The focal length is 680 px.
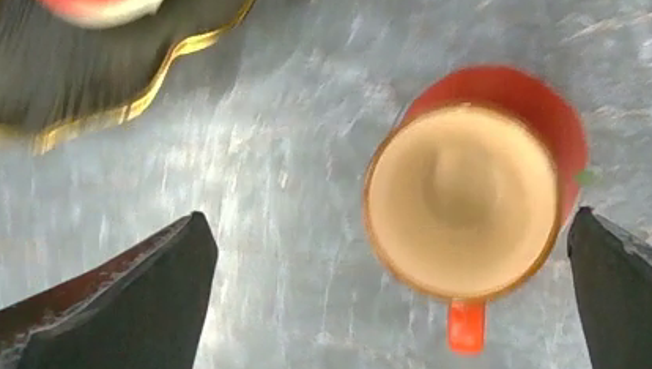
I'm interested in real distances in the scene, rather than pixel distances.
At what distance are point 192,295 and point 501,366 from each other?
0.578ft

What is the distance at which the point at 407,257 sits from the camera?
0.220 m

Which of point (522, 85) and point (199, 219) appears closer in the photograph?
point (199, 219)

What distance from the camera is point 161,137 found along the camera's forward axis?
0.964 feet

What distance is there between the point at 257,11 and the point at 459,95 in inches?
3.52

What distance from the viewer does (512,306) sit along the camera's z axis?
272 millimetres

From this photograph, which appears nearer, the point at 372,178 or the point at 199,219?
the point at 199,219

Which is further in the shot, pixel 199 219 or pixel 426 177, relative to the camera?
pixel 426 177

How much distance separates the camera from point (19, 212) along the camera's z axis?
309 millimetres

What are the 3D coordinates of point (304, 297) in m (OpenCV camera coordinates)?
(-0.008, 0.046, 0.288)

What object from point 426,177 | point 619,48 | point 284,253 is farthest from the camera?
point 284,253

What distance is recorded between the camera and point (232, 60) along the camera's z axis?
28.5 cm

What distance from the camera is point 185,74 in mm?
289

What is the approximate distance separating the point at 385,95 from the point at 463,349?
0.105m

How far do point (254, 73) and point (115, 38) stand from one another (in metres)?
0.054

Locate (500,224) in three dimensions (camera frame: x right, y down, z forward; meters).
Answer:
(0.056, 0.013, 0.215)

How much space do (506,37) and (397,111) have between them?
0.052 m

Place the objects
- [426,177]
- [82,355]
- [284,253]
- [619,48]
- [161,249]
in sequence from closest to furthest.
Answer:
[82,355] → [161,249] → [426,177] → [619,48] → [284,253]

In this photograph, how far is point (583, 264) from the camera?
0.139 meters

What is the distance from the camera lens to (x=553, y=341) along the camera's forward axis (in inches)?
10.64

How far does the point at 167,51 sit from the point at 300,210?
0.082 meters

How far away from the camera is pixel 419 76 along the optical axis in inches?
10.66

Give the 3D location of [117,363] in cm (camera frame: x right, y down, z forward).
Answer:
(-3.0, 2.6, 10.3)
